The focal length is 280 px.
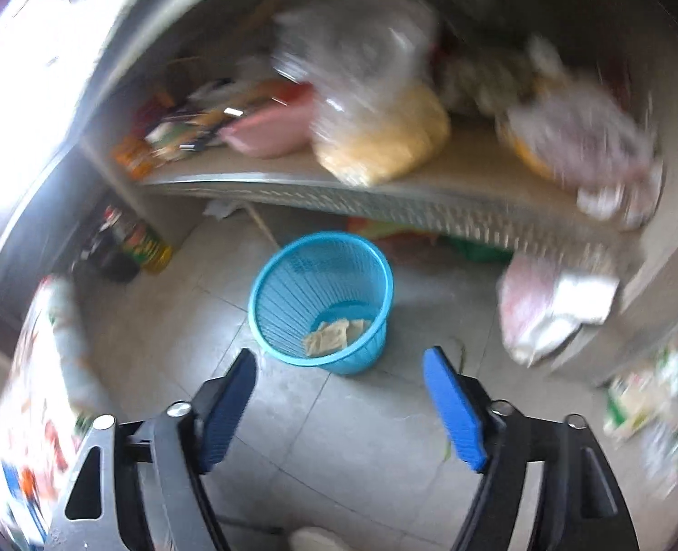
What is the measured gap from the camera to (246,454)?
1.636ft

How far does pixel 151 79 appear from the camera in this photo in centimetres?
65.0

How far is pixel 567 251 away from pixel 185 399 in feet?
2.767

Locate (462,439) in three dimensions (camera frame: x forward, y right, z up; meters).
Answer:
(0.075, 0.041, -0.054)

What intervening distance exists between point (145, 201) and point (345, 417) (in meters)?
0.989

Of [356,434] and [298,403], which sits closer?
[356,434]

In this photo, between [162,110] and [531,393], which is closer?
[531,393]

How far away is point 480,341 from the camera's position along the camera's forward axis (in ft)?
1.636

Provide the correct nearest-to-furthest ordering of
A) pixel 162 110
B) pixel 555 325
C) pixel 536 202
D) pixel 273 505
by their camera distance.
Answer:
pixel 536 202
pixel 555 325
pixel 273 505
pixel 162 110

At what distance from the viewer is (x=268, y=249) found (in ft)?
2.698

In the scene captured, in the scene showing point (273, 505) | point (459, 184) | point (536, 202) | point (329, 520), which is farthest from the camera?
point (273, 505)

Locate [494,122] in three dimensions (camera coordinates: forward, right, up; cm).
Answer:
(30.2, 21.4, 21.3)

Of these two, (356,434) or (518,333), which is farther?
(356,434)

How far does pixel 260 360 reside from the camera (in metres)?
0.622

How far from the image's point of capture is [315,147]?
37.1 centimetres

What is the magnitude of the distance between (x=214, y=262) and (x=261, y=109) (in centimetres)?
63.0

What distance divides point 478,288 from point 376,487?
461mm

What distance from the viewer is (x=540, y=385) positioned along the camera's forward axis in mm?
410

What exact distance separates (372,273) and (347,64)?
1.154 feet

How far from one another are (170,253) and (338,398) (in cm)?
90.7

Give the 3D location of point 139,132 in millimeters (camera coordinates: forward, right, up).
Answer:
(710, -711, 515)

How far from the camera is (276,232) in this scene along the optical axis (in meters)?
0.642

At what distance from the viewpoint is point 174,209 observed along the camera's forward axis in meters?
0.960
